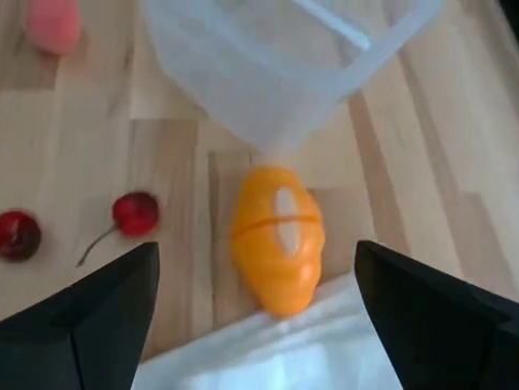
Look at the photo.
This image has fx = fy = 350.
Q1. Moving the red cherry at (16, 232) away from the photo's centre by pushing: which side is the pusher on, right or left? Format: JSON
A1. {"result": "right"}

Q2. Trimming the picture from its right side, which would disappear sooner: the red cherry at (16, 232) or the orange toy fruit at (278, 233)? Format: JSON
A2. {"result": "the orange toy fruit"}

